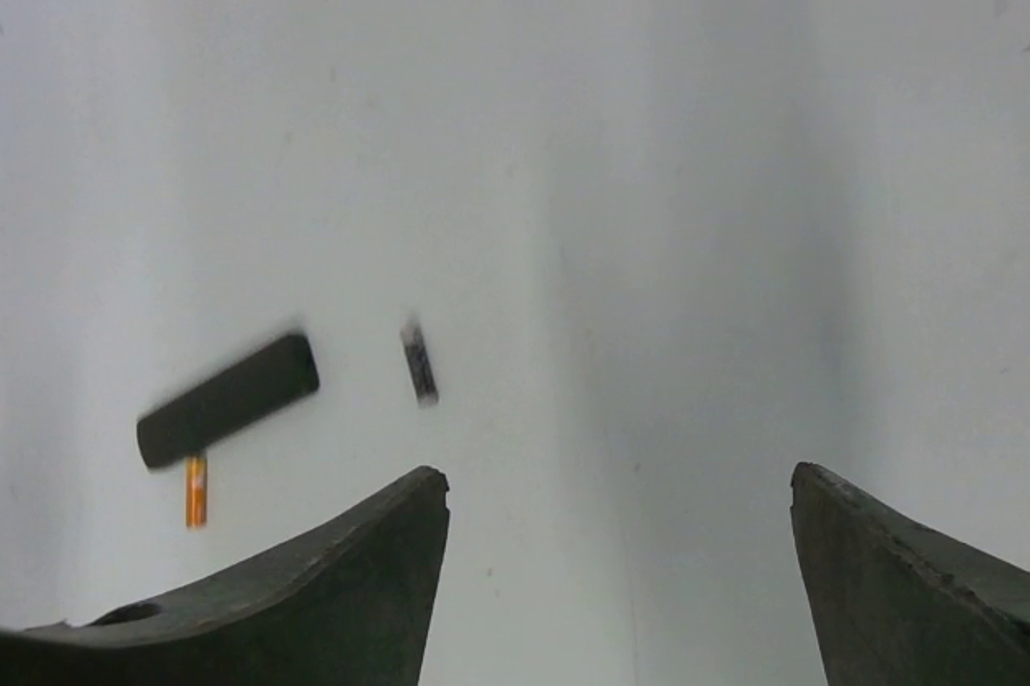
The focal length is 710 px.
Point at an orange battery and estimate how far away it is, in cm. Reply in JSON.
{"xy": [196, 477], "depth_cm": 44.4}
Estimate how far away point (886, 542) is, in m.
0.098
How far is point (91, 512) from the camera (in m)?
0.494
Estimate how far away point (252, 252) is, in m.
0.429
